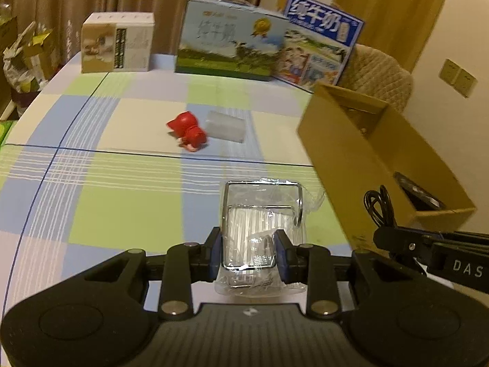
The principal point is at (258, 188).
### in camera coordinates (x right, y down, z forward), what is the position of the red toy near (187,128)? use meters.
(-0.107, -0.075, 0.417)

